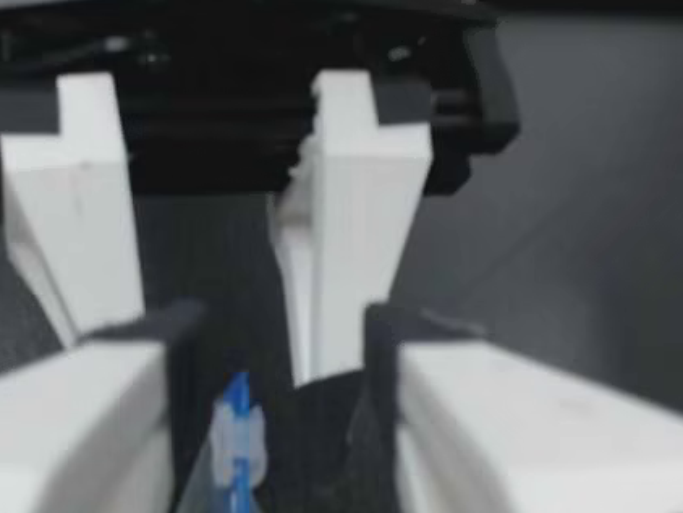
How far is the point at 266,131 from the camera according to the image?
20.5 centimetres

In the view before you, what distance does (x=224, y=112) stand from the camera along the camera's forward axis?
0.667 feet

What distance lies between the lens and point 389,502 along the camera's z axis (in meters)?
0.347

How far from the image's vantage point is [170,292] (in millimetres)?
385

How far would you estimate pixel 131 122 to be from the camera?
0.198m

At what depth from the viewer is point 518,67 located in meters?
0.490

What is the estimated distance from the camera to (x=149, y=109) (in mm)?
199

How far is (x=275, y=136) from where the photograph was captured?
0.205 meters
